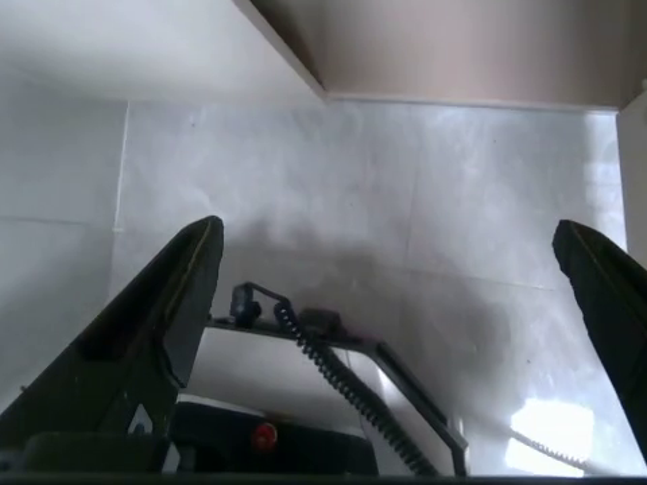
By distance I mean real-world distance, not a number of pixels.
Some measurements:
* **point-to-point distance pixel <241, 39>–pixel <72, 174>:** 477 mm
* **depth at pixel <500, 367>:** 664 mm
* **pixel <54, 116> depth value:** 725 mm
* **pixel <467, 156> z-depth:** 689 mm
* **pixel <72, 174> distance from lens:** 770 mm
* **less depth (pixel <241, 39> vs pixel <329, 27>):** pixel <241, 39>
* **estimated depth of pixel <291, 257>:** 772 mm
* **straight-line distance pixel <467, 156> to pixel <329, 27>:** 285 mm
